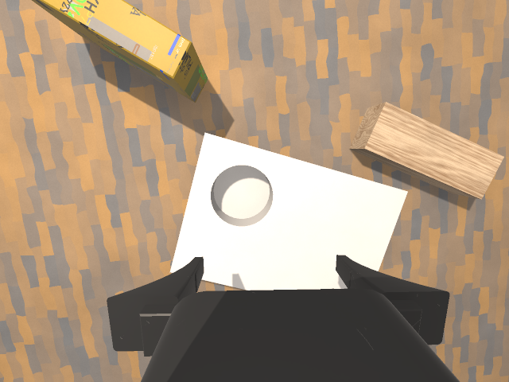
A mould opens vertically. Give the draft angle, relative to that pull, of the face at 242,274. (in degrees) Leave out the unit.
90
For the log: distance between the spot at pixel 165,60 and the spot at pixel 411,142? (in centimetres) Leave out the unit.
18.5
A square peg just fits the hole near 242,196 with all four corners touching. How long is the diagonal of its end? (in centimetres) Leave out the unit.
4.7
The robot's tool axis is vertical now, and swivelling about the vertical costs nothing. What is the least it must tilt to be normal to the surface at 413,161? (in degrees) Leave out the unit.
0
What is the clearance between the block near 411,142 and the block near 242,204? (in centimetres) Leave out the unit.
1.8
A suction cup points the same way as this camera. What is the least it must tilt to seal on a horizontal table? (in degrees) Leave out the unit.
10
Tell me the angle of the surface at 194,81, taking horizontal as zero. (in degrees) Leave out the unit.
90
